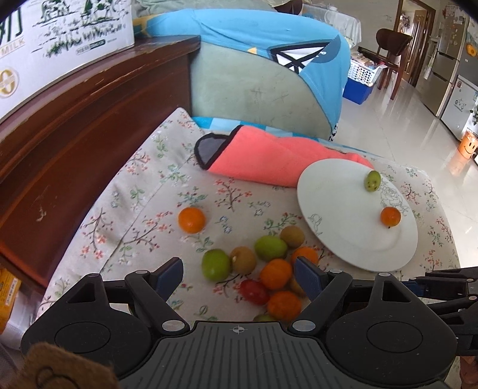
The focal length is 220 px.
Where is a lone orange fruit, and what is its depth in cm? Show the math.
Pixel: (191, 220)
Opposite edges: (177, 220), (206, 220)
Size in the image = 206 - 177 = 29 px
Actual size ≈ 3.4 cm
Distance = focal length × actual size / size in the image = 220 × 3.4 / 29 = 25.8 cm
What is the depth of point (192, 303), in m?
0.205
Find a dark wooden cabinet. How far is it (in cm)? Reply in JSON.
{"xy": [89, 119], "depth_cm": 20.0}
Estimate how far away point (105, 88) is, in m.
0.191
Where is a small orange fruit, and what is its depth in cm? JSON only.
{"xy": [389, 216], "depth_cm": 26.1}
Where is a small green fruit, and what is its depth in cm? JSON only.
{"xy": [372, 180], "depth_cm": 30.7}
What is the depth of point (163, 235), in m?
0.255
